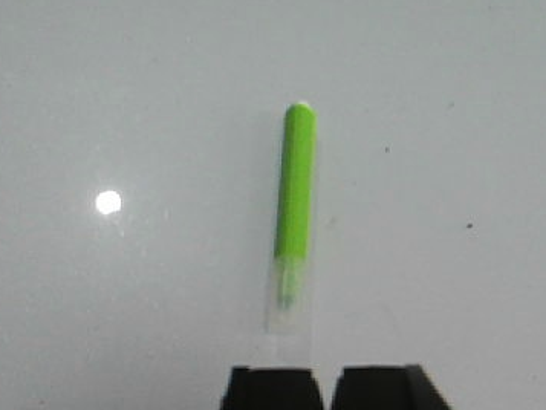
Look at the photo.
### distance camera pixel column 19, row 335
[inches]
13.8

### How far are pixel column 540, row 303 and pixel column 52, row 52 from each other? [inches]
11.7

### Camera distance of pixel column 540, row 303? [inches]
14.0

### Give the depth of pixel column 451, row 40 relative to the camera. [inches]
17.5

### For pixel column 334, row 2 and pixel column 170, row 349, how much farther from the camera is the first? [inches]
4.5

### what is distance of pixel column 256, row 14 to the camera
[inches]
17.9

